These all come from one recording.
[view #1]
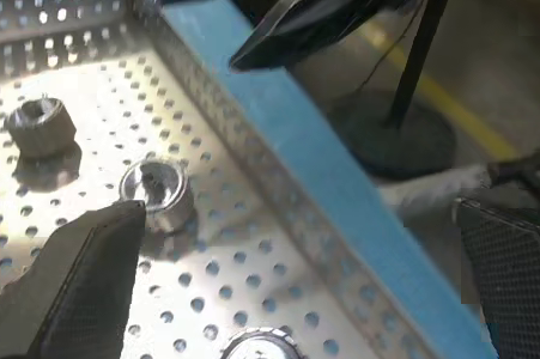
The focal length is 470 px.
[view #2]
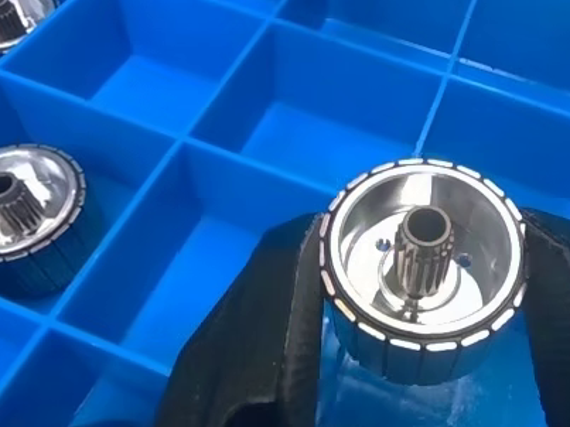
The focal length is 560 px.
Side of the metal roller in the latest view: right.
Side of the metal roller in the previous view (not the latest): left.
